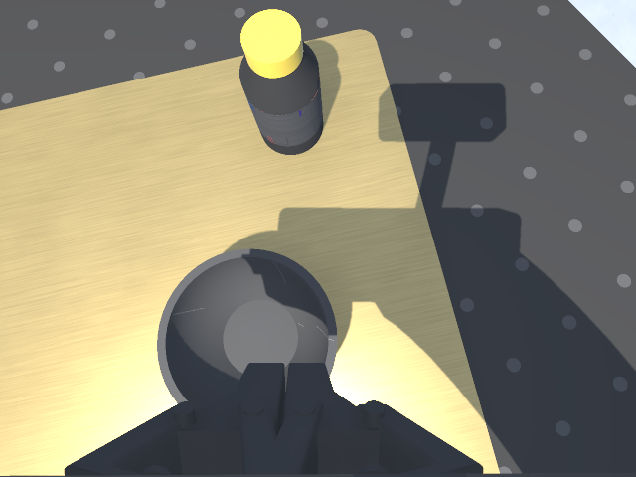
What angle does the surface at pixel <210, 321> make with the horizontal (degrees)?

52°

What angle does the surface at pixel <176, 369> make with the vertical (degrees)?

8°

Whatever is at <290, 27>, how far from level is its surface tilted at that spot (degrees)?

0°

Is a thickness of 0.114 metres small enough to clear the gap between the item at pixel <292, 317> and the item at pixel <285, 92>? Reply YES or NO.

NO

